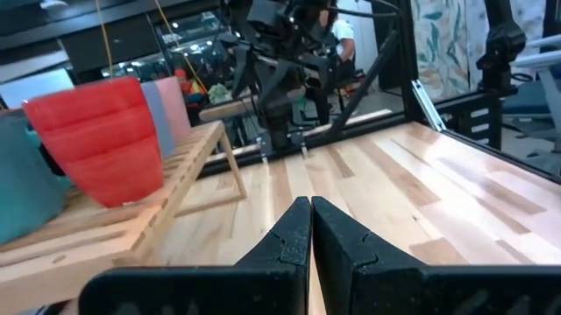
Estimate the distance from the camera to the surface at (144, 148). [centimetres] 24.8 centimetres
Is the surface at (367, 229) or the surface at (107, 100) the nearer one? The surface at (367, 229)
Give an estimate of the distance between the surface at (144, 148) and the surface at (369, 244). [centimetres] 23.2 centimetres
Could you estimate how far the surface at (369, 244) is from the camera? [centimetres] 6.8 centimetres
